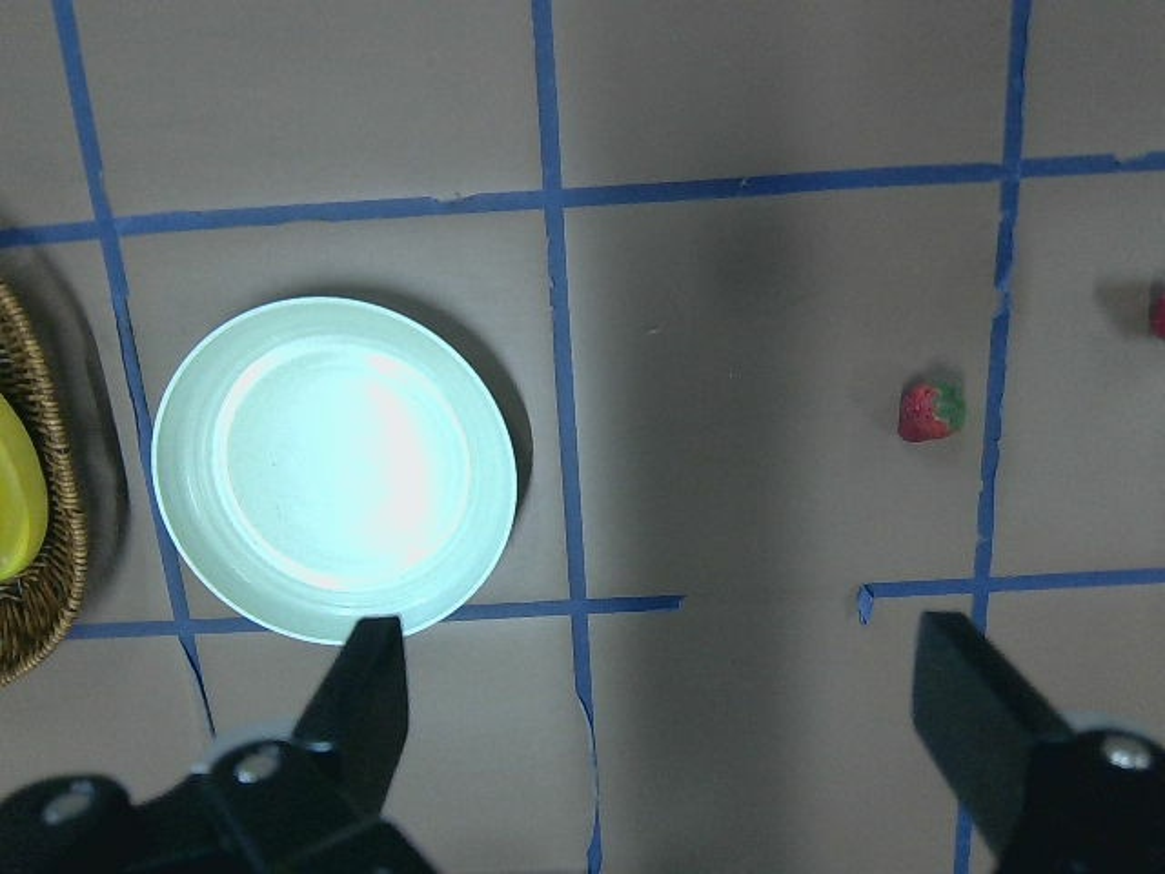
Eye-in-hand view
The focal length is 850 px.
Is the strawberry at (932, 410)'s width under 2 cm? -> No.
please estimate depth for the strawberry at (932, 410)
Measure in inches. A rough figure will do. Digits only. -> 18
